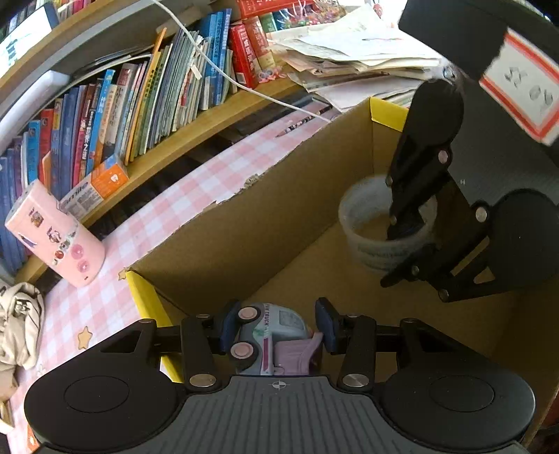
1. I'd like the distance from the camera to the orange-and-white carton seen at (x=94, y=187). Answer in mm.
About 344 millimetres
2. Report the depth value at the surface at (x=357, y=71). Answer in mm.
About 267 millimetres
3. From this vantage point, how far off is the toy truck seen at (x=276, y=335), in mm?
About 113 millimetres
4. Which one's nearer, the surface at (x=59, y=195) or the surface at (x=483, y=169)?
The surface at (x=483, y=169)
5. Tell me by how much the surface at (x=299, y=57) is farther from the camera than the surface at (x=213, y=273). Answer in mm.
About 128 millimetres
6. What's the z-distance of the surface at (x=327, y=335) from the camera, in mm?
About 108 millimetres
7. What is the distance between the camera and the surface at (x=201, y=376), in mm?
About 61 millimetres
